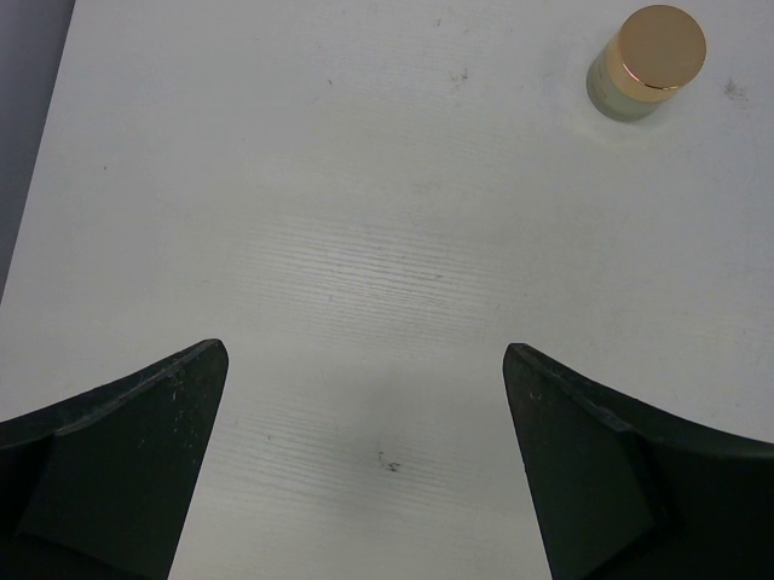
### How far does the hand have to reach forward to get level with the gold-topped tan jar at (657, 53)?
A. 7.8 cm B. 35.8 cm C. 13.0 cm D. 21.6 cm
D.

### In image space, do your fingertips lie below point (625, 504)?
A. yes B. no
B.

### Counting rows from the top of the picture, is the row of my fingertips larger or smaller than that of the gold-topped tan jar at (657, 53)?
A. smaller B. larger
B.

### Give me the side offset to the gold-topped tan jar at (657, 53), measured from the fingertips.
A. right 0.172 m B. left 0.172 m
A.

